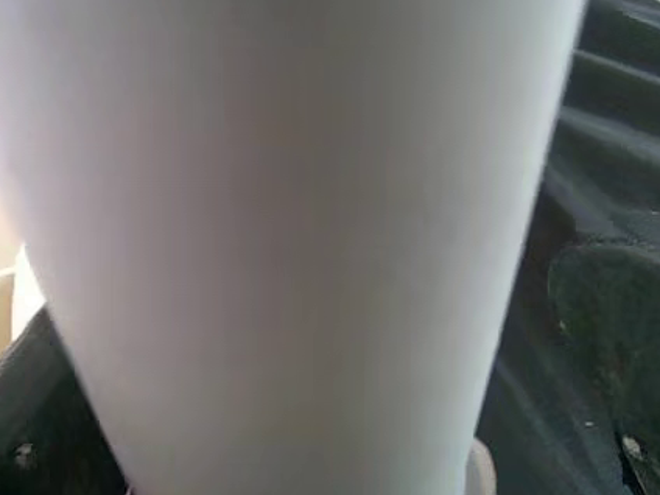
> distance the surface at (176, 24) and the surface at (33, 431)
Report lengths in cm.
Approx. 4 cm.
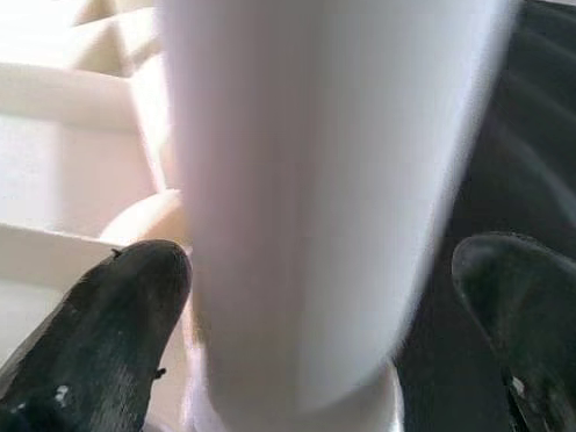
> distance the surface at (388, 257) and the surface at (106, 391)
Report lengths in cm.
Approx. 4 cm.
